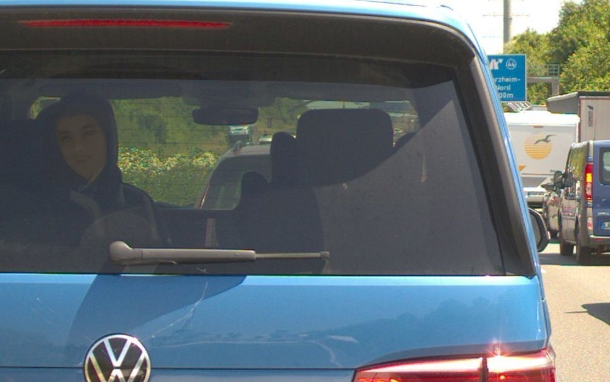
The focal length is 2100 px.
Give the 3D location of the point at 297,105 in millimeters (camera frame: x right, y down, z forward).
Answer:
(-15, -169, 4210)

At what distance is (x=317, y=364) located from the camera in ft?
13.5

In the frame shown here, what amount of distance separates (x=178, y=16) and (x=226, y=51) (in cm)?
67

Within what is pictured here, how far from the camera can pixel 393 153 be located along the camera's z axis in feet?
13.9

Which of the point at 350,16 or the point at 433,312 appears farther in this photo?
the point at 350,16

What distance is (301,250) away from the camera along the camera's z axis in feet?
14.4

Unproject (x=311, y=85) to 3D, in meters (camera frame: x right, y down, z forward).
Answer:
(0.01, -0.21, 4.23)

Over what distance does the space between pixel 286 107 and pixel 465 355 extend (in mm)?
598

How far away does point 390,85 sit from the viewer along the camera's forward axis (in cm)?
419

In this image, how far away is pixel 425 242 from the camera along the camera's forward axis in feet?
13.9

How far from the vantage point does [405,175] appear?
4200 mm

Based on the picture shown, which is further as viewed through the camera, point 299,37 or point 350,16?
point 350,16

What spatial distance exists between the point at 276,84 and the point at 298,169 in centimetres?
17

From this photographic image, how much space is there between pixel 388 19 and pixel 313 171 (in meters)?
0.44

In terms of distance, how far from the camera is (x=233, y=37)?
13.4 ft

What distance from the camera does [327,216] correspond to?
425 centimetres

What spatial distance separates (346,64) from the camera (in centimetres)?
420

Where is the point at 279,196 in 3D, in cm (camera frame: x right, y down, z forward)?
(-5, 1, 430)

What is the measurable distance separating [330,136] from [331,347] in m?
0.42

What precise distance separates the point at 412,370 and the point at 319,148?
469 mm
